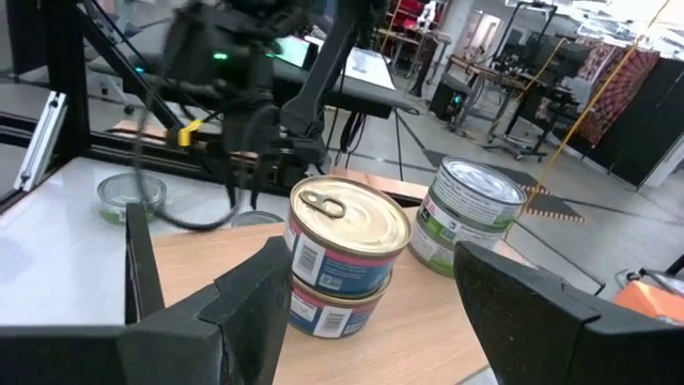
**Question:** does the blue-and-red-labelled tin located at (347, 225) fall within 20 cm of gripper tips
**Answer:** yes

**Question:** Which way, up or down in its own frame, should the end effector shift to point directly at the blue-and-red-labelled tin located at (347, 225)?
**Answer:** down

